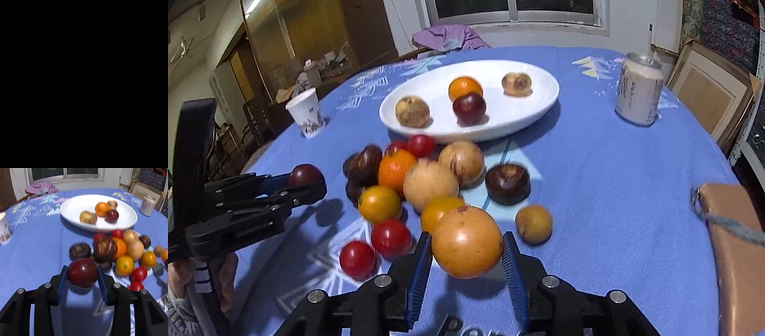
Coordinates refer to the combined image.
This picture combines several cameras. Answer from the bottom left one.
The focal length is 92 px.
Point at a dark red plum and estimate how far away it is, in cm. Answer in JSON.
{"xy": [82, 273], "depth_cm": 9.5}
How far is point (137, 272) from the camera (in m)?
0.136
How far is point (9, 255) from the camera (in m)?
0.187
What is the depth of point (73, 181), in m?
1.106
